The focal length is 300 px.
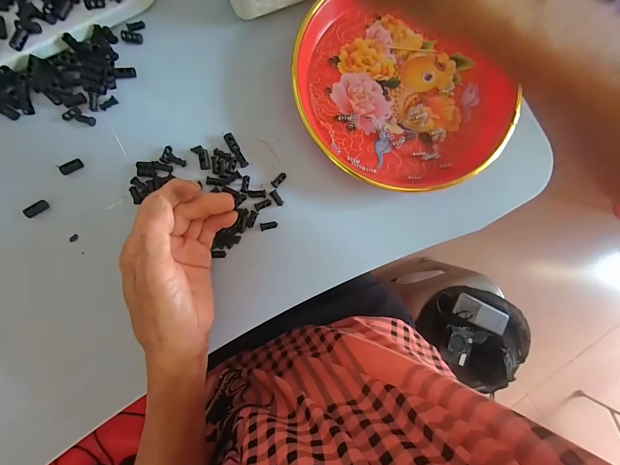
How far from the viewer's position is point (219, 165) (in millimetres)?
284

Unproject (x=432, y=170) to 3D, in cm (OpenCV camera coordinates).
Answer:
(12.2, -6.3, 31.2)

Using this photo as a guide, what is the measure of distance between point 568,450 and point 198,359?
0.755 ft

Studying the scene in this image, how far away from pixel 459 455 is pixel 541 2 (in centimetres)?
24.9

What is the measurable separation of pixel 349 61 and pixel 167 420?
14.32 inches

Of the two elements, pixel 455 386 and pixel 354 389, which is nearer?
pixel 455 386

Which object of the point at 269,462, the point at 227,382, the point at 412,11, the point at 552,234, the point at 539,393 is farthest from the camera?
the point at 552,234

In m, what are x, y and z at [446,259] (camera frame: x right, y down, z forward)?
(0.718, 0.144, 1.640)

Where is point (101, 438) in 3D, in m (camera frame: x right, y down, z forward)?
(-0.339, 0.332, 0.468)

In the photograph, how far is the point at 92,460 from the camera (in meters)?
0.46

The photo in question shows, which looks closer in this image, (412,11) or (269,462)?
(412,11)

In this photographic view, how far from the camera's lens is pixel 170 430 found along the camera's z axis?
9.02 inches

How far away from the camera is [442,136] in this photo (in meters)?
0.32

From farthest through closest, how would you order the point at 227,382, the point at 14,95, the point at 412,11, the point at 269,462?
the point at 227,382 > the point at 14,95 > the point at 269,462 > the point at 412,11

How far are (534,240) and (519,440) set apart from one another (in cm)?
141.7

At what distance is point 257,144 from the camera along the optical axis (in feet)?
0.97

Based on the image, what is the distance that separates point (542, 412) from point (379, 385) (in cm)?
120.8

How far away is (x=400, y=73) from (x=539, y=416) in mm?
1296

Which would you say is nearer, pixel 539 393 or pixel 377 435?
pixel 377 435

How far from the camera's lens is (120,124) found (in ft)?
0.91

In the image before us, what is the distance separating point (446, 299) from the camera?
0.70 meters

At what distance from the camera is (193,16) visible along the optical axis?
0.30 meters

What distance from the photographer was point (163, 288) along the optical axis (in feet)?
0.63
